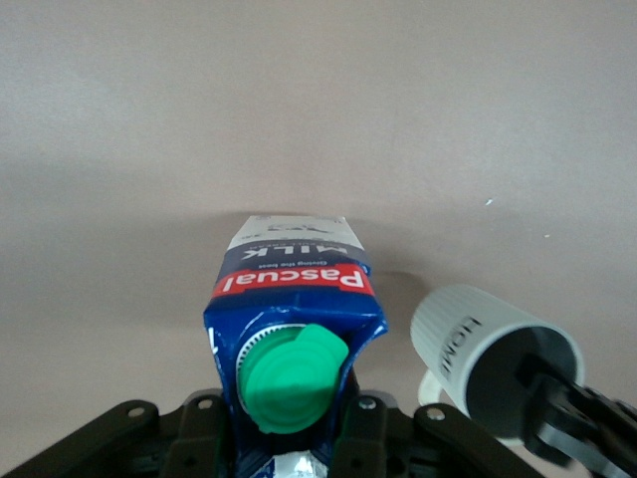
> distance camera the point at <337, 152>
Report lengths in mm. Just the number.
342
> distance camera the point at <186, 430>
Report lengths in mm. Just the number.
101
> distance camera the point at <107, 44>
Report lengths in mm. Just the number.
308
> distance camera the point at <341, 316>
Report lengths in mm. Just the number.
115
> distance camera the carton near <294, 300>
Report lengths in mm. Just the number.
117
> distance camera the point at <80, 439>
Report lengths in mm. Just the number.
99
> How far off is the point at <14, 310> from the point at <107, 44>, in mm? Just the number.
247
